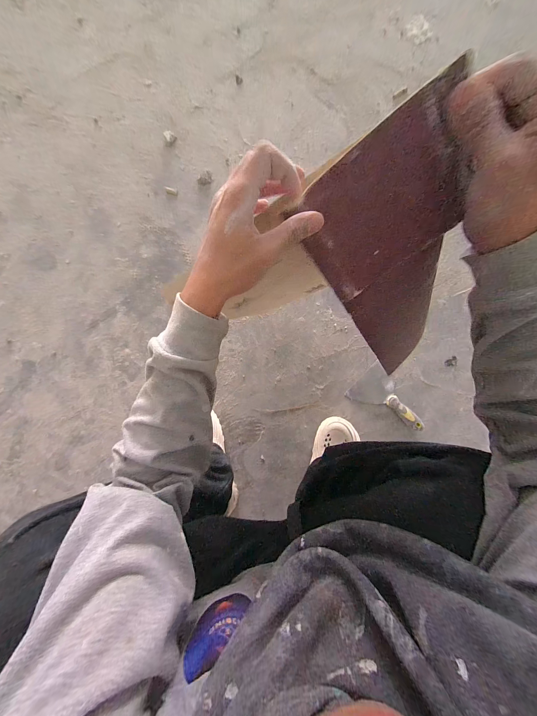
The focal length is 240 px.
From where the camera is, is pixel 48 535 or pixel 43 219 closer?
pixel 48 535

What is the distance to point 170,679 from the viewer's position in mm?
170

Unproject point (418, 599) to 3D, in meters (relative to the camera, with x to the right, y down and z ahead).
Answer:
(0.101, 0.162, 0.163)

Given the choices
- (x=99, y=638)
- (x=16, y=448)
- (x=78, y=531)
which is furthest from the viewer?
(x=16, y=448)

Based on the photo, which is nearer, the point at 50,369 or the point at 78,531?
the point at 78,531

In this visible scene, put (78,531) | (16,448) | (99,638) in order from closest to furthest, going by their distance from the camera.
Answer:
(99,638), (78,531), (16,448)

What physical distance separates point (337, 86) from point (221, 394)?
2.802 ft

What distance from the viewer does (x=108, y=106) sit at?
62.5 centimetres

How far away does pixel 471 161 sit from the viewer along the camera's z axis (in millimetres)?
169

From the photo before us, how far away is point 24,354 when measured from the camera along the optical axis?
61.2 cm

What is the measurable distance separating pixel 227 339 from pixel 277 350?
132mm

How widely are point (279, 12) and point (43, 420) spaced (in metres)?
1.213

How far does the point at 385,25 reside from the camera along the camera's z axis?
631mm

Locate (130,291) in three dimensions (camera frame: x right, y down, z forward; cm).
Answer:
(-35.7, -17.2, 62.7)

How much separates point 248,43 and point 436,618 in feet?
3.606

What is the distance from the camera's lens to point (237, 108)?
2.047 feet

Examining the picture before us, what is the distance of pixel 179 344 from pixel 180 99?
31.18 inches

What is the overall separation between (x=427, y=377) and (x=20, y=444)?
3.442ft

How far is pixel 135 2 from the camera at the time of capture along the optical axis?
62.8cm

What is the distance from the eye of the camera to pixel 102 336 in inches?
24.41

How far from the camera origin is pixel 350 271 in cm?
23.7

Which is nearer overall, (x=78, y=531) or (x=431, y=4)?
(x=78, y=531)

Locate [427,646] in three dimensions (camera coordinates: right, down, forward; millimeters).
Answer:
(95, 172, 144)
